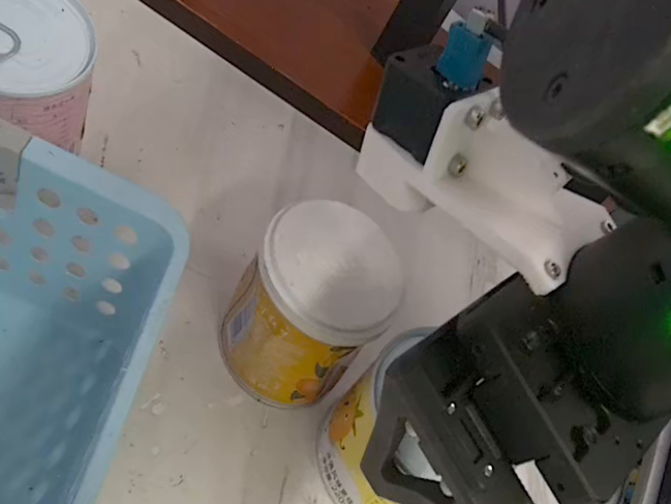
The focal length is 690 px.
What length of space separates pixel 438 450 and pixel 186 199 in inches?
8.68

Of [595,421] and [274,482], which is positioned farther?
[274,482]

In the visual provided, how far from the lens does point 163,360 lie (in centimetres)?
32.3

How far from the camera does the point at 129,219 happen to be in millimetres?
260

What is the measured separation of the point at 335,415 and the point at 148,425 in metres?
0.09

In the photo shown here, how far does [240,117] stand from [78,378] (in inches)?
7.43

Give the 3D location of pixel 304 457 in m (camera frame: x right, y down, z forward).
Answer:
(-0.015, 0.093, 0.325)

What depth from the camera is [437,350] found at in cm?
21.5

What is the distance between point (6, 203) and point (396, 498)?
179 mm

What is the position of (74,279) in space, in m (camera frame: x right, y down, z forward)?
(-0.106, 0.012, 0.286)

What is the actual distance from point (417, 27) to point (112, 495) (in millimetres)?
330

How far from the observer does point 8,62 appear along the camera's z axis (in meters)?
0.30

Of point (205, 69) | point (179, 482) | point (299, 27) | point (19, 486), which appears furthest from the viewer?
point (299, 27)

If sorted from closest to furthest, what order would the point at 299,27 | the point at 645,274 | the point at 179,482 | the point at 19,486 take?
the point at 645,274, the point at 19,486, the point at 179,482, the point at 299,27

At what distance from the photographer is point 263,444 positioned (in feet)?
1.05

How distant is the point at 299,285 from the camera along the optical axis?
285mm

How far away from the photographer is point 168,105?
1.349 ft

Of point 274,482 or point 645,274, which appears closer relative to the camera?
point 645,274

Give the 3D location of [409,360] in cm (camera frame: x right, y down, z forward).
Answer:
(2.3, 3.2, 21.5)

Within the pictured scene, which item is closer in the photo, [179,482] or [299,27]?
[179,482]

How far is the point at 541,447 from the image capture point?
201mm

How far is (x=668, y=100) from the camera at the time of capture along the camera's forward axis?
123mm

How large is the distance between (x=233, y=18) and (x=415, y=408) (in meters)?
0.32
